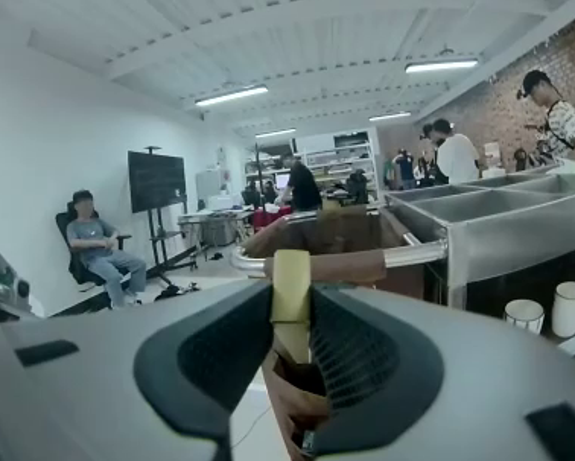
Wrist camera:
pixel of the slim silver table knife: not found
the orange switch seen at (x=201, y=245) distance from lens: no orange switch visible
depth of the box seen at (x=291, y=303): 0.1 m
